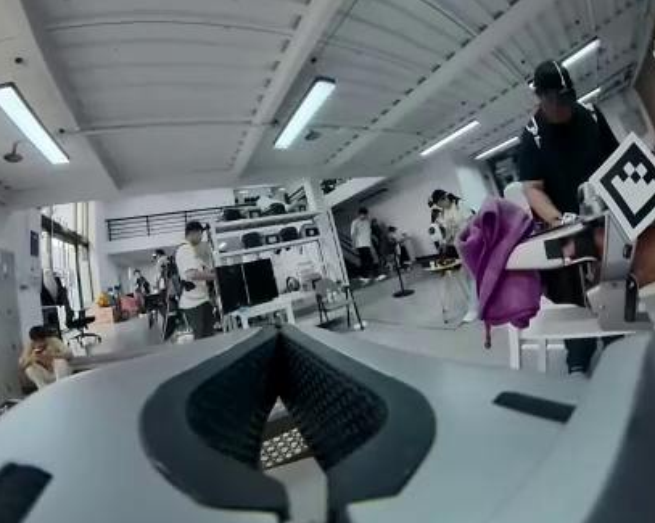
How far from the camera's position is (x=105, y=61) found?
37.75 inches

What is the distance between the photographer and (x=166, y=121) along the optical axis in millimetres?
1995

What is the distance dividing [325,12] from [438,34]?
1468 mm

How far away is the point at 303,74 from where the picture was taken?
201.3cm

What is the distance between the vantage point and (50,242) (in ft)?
10.723

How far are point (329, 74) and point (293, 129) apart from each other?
2.379 ft

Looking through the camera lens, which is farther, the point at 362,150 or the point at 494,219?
the point at 362,150

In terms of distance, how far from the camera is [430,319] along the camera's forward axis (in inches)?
133.23

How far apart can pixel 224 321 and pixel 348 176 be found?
3692 mm

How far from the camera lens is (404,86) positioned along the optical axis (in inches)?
105.75

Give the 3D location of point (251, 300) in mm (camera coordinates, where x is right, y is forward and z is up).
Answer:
(-825, 2665, -452)

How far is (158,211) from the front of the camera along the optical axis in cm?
453.2

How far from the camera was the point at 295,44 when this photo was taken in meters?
1.489

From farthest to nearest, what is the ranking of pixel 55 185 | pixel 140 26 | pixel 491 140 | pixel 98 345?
1. pixel 491 140
2. pixel 98 345
3. pixel 55 185
4. pixel 140 26

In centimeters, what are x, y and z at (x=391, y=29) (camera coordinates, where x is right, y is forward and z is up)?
(72.9, 165.6, 208.3)

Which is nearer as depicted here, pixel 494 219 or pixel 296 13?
pixel 494 219

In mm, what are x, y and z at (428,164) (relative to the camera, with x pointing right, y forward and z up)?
(2548, 5586, 2233)

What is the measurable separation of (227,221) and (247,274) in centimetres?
110.4

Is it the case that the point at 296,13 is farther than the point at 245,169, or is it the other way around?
the point at 245,169

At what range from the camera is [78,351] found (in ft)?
9.381

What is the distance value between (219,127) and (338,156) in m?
2.601

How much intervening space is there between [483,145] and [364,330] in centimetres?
564.9

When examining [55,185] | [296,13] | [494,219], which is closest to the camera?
[494,219]
